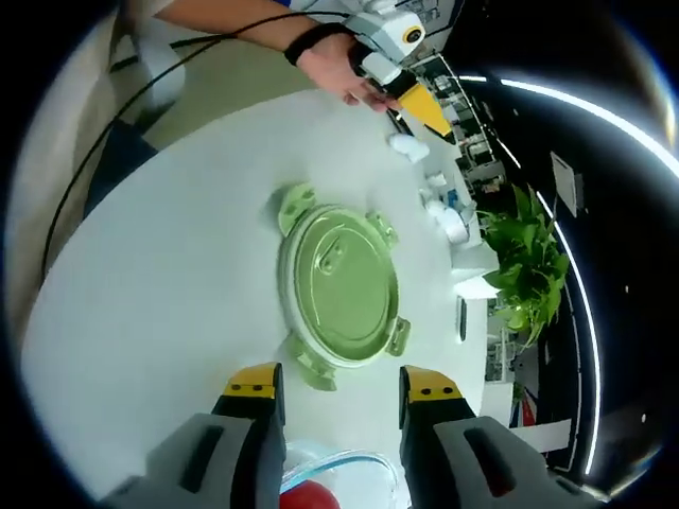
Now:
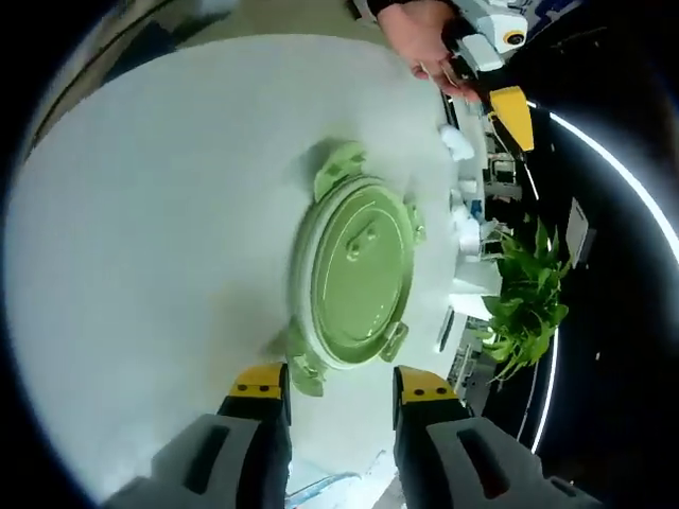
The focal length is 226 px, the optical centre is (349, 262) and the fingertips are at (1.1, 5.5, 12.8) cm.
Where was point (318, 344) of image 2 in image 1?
[318, 347]
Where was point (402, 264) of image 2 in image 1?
[383, 268]
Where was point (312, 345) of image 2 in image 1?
[313, 348]
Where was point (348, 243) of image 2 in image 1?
[320, 261]
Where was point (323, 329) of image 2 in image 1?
[320, 334]
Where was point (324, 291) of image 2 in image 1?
[312, 304]
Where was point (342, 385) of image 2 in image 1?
[353, 379]
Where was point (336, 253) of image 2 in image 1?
[314, 272]
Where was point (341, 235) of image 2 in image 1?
[314, 257]
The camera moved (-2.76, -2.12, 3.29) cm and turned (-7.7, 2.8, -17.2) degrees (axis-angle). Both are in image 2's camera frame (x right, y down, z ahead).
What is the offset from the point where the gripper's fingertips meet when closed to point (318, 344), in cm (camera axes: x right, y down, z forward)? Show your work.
In image 1: (318, 347)
Lens distortion: small
With the camera's turn undone = (318, 347) rotated by (7.7, -2.8, 17.2) degrees = (289, 301)
Shift in y = 301 - 344 = -43 px
Pixels from centre = 301 - 262 = 39 px
Depth = (focal length * move down - pixels from centre * move ahead) / shift = (226 * (-2.12) - 39 * 3.29) / (-43) = (-479.12 - 128.31) / (-43) = -607.43 / (-43) = 14.1 cm
Right of the camera ≈ -2.1 cm
Down from the camera ≈ 5.4 cm
Offset = (right, down, depth) - fingertips = (-2.1, 5.4, 14.1) - (1.1, 5.5, 12.8) = (-3.2, -0.1, 1.3) cm
Would the fingertips close on that exact spot? maybe
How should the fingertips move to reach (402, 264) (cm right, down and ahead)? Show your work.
In image 1: (383, 268)
Lens distortion: small
With the camera's turn undone = (383, 268) rotated by (7.7, -2.8, 17.2) degrees = (373, 246)
Shift in x = 373 - 402 = -29 px
Pixels from centre = 373 - 349 = 24 px
Depth = (focal length * move right - pixels from centre * move ahead) / shift = (226 * (-2.76) - 24 * 3.29) / (-29) = (-623.76 - 78.96) / (-29) = -702.72 / (-29) = 24.2 cm
Right of the camera ≈ 5.8 cm
Down from the camera ≈ 0.3 cm
Offset = (right, down, depth) - fingertips = (5.8, 0.3, 24.2) - (1.1, 5.5, 12.8) = (4.7, -5.2, 11.4) cm
Would the fingertips close on that exact spot? no
